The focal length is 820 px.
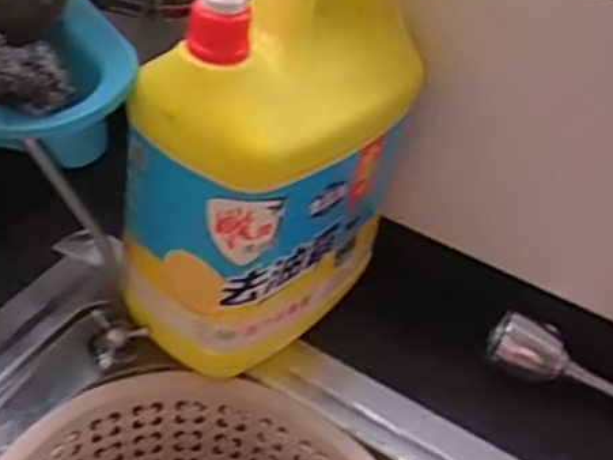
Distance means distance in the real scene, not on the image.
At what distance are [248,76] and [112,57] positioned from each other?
0.100m

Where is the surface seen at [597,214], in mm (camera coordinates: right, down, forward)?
(238, -13, 702)

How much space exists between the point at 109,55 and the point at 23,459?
0.910ft

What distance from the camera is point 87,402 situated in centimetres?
57.9

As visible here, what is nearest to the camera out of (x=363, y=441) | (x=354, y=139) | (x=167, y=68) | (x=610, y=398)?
(x=167, y=68)

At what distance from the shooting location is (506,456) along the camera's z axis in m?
0.627

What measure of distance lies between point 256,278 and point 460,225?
332mm

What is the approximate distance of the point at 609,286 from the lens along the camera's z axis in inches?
30.00

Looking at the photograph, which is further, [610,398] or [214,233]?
[610,398]

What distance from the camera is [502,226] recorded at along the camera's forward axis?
0.781 metres

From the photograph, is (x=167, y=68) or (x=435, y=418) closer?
(x=167, y=68)

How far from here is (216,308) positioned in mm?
548

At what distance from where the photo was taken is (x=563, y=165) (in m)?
0.701

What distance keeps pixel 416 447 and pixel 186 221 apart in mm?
247

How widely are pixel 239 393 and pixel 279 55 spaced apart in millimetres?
266

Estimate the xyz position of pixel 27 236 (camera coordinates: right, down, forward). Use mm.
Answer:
(-255, 6, 730)

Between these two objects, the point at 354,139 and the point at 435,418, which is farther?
the point at 435,418

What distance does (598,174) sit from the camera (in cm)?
67.5

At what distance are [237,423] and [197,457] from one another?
4.9 cm

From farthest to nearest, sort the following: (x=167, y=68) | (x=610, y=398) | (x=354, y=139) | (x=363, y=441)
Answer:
(x=610, y=398) > (x=363, y=441) > (x=354, y=139) > (x=167, y=68)

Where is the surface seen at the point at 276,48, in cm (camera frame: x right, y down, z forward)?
(-1.8, -10.9, 48.8)

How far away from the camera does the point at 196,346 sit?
577mm

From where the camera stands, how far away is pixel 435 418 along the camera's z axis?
0.641 m
